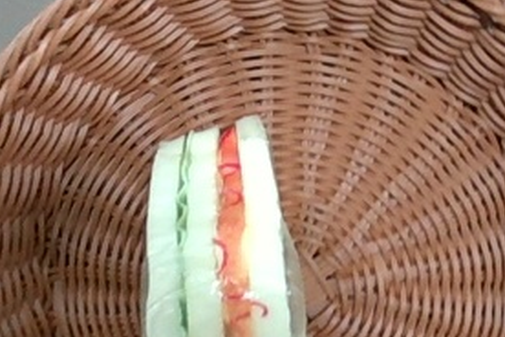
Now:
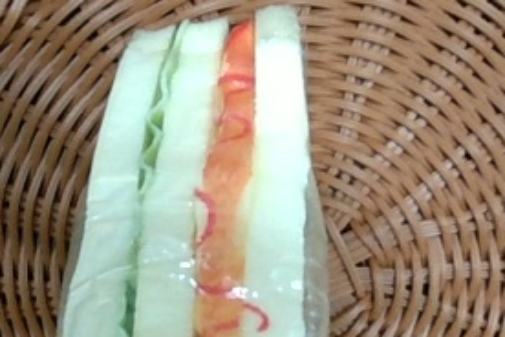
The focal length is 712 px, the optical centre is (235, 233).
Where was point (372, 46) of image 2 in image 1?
[316, 132]
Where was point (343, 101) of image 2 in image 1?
[302, 170]
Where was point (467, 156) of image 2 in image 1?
[390, 196]
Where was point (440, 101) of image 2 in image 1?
[366, 162]
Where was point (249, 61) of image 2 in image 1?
[235, 154]
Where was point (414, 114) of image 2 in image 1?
[350, 172]
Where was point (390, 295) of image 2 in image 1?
[352, 296]
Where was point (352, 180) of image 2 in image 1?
[315, 221]
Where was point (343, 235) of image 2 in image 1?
[314, 259]
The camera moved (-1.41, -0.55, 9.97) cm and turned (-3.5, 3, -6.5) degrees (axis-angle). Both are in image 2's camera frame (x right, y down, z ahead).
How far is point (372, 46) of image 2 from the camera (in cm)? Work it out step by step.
Match in image 1: (316, 132)
Lens distortion: small
Corrected for the turn = (316, 132) rotated by (3.5, -3, 6.5) degrees = (293, 96)
Disparity in x = 293 − 372 = -79 px
Pixels from centre = 293 − 235 = 58 px
Depth = (focal length × move right − pixels from centre × move ahead) ÷ disparity = (712 × (-1.41) − 58 × 9.97) ÷ (-79) = (-1003.92 − 578.26) ÷ (-79) = -1582.18 ÷ (-79) = 20.0 cm
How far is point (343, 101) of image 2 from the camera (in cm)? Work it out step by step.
Match in image 1: (302, 170)
Lens distortion: small
Corrected for the turn = (302, 170) rotated by (3.5, -3, 6.5) degrees = (274, 132)
Disparity in x = 274 − 343 = -69 px
Pixels from centre = 274 − 235 = 39 px
Depth = (focal length × move right − pixels from centre × move ahead) ÷ disparity = (712 × (-1.41) − 39 × 9.97) ÷ (-69) = (-1003.92 − 388.83) ÷ (-69) = -1392.75 ÷ (-69) = 20.2 cm
